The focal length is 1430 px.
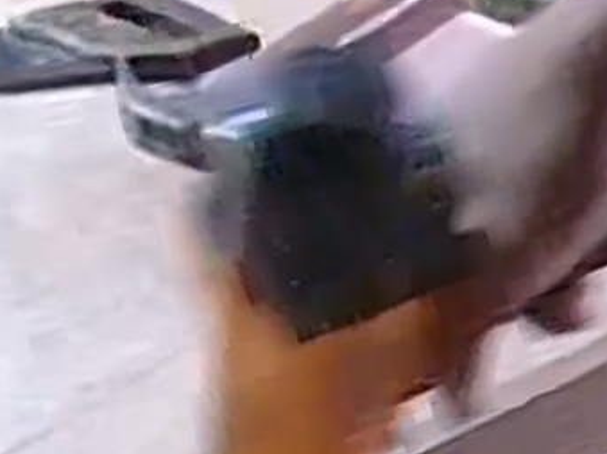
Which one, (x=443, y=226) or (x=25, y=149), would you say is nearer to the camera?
(x=443, y=226)

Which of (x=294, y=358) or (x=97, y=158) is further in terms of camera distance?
(x=97, y=158)

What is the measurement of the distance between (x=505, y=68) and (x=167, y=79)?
275mm

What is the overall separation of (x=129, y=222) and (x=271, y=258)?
40.3 centimetres

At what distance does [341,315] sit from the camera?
1.246 feet

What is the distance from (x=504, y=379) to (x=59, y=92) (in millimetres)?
464

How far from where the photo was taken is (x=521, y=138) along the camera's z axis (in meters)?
1.040

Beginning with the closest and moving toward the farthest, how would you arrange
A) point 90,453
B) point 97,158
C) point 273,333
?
point 273,333 < point 90,453 < point 97,158

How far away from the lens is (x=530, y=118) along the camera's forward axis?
104.2 cm

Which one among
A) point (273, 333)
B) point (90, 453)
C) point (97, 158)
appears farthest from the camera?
point (97, 158)

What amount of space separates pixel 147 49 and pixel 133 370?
1.056 feet

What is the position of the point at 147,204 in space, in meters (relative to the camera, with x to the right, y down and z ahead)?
(-0.083, -0.012, 0.783)

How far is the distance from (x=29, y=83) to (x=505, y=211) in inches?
21.30

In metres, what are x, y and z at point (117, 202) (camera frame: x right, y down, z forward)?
(-0.099, -0.013, 0.786)

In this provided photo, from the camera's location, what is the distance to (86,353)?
0.666 m

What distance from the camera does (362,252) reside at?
1.263ft

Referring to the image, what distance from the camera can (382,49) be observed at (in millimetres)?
969

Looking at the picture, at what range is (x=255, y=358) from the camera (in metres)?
0.381

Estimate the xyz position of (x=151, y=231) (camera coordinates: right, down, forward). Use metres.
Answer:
(-0.079, 0.002, 0.764)

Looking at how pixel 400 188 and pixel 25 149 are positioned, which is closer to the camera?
pixel 400 188

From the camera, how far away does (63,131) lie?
2.770 feet

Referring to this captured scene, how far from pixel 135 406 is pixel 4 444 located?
0.179 ft

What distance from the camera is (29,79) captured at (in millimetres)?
888
